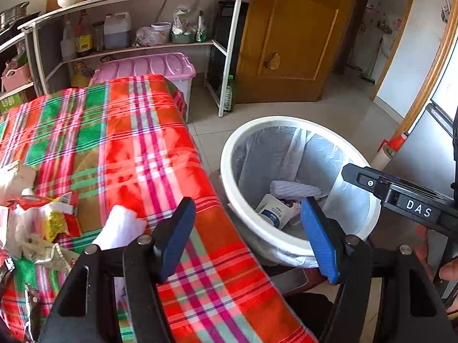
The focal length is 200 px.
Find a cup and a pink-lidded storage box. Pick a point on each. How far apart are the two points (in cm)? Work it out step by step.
Cup: pixel (274, 212), depth ≈ 30.8 cm
Pink-lidded storage box: pixel (144, 69), depth ≈ 82.6 cm
Offset across the image ≈ 74.0 cm
Depth offset = 82.6 − 30.8 = 51.8 cm
Total distance = √(offset across the image² + depth offset²) = √(74.0² + 51.8²) = 90.3 cm
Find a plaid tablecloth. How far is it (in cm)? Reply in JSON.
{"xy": [121, 146], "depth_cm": 22.4}
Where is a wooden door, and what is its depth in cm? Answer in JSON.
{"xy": [302, 17], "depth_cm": 101.3}
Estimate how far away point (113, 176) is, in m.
0.191
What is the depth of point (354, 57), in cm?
255.4
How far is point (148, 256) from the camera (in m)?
0.063
